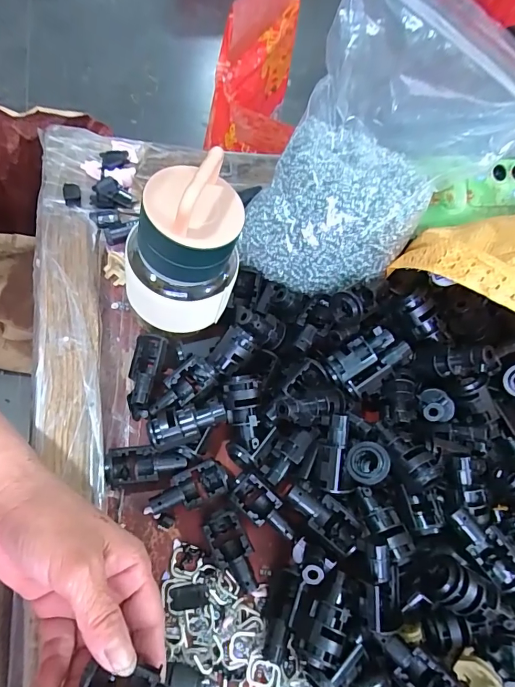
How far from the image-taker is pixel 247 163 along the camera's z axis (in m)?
0.390

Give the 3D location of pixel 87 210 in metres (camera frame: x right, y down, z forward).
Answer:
(-0.140, -0.106, 0.344)

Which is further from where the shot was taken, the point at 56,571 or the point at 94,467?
the point at 94,467

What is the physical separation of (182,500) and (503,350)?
261mm

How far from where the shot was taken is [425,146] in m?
0.329

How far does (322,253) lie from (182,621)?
0.267 metres

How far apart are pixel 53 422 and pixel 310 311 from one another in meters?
0.205

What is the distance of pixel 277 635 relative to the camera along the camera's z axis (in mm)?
238

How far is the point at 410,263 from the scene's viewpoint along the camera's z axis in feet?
1.041

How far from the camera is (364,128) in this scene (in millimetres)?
329

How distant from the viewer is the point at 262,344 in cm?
31.6

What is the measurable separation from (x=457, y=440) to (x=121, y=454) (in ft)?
0.784

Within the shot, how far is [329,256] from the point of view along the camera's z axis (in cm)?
32.0

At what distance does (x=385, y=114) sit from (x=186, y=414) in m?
0.252

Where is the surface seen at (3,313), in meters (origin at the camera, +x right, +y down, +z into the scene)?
(-0.402, -0.045, 0.634)

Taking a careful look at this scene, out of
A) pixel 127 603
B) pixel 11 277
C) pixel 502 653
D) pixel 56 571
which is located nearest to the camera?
pixel 56 571

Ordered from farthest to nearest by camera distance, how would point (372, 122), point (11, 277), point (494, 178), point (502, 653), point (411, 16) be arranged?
point (11, 277), point (494, 178), point (372, 122), point (411, 16), point (502, 653)

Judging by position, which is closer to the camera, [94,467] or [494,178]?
[94,467]

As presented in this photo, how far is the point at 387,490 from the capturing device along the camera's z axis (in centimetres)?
29.5

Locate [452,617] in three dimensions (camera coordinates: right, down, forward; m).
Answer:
(0.120, 0.172, 0.258)

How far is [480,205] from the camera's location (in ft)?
1.360

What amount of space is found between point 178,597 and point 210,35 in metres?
2.006

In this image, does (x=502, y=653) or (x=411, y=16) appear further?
(x=411, y=16)
